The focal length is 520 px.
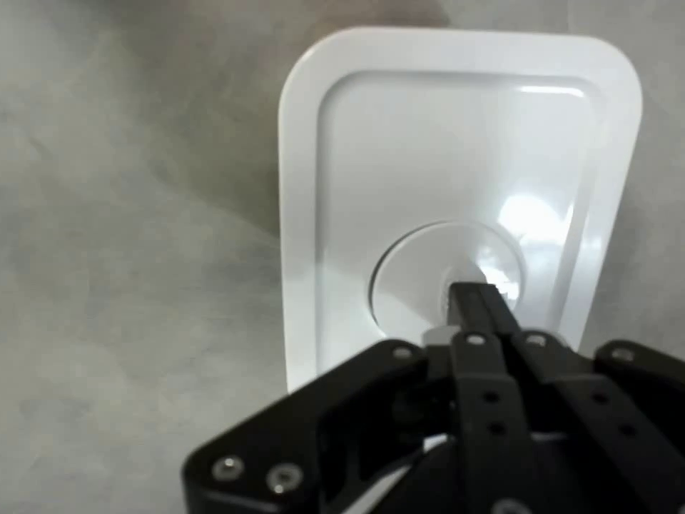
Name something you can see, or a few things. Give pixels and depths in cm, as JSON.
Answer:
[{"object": "round button", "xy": [416, 273], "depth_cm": 18.4}]

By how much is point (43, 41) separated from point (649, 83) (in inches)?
13.22

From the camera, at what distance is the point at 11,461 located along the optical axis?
0.417 meters

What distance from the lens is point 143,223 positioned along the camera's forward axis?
0.329 meters

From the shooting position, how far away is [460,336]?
0.412ft

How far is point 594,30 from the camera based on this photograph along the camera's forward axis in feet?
0.942

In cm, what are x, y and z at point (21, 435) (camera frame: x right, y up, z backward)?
(-23.5, -13.2, -40.5)

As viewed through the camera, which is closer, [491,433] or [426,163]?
[491,433]

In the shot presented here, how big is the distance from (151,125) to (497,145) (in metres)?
0.210

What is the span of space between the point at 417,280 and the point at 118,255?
22.7cm

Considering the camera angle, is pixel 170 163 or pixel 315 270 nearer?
pixel 315 270

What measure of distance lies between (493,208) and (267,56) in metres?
0.172

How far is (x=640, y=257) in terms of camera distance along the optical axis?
14.13 inches

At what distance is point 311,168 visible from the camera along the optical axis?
0.165 metres

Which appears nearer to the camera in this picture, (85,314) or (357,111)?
(357,111)

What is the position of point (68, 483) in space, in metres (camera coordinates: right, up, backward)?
(-0.215, -0.179, -0.432)

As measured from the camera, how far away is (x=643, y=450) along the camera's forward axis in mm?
80

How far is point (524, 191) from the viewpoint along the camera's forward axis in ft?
0.569
